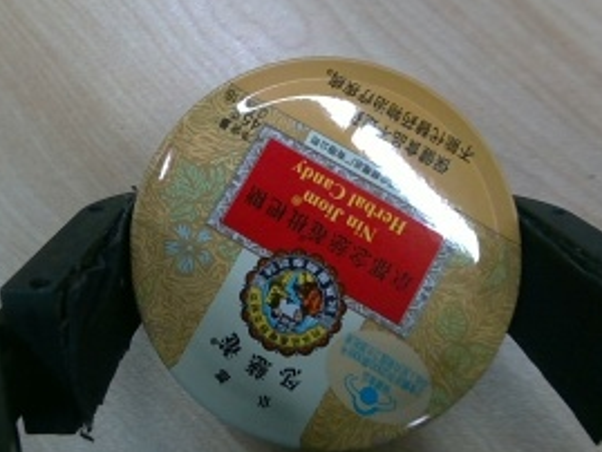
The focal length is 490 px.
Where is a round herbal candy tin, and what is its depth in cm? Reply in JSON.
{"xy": [325, 242], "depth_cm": 7.4}
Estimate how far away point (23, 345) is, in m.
0.063
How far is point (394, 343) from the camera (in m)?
0.073
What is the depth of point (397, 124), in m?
0.076
